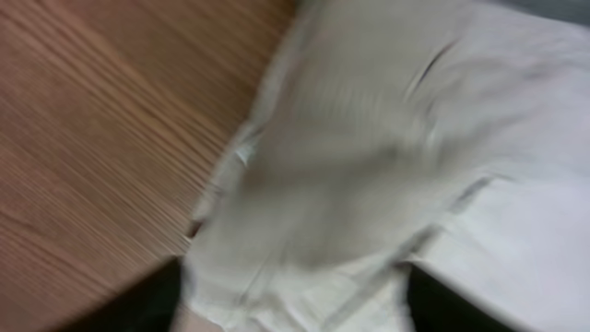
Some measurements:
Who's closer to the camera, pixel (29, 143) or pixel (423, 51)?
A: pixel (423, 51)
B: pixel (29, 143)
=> A
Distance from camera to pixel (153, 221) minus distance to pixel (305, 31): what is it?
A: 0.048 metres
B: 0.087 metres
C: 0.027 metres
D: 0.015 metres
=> A
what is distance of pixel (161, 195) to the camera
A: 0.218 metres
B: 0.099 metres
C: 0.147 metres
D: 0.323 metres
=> A
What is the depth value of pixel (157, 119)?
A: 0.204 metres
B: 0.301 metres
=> A
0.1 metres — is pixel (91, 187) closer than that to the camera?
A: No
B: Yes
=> A
